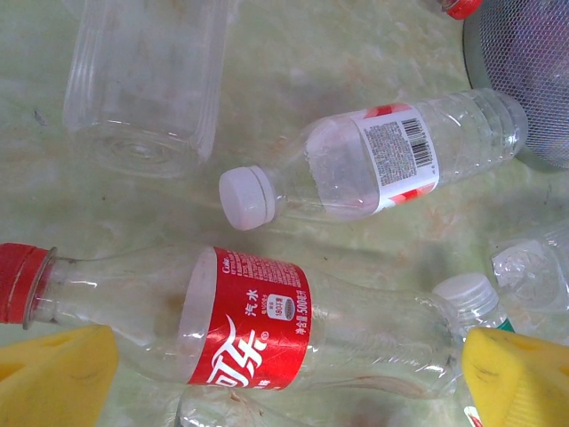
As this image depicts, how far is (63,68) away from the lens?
183mm

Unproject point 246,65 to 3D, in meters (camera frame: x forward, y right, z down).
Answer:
(0.229, -0.025, -0.097)

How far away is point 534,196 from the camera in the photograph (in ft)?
1.129

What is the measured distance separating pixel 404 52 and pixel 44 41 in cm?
25.9

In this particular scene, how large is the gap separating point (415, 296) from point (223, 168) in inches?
5.61

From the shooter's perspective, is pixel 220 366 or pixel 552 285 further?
pixel 552 285

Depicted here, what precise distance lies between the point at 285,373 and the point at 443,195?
8.20 inches

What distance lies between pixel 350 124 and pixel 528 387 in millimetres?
144

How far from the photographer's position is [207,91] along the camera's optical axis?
215 millimetres

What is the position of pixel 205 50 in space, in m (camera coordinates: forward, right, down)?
(0.219, -0.050, -0.103)

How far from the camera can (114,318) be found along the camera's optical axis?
0.135 metres

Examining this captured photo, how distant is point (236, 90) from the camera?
8.81 inches

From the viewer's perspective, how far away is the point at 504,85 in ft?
0.985

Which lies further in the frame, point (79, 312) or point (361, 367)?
point (361, 367)

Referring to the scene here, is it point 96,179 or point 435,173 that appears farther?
point 435,173

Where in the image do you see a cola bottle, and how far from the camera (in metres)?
[249,329], 0.143 metres

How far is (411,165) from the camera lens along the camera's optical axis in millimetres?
196

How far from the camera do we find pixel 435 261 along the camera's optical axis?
274 millimetres
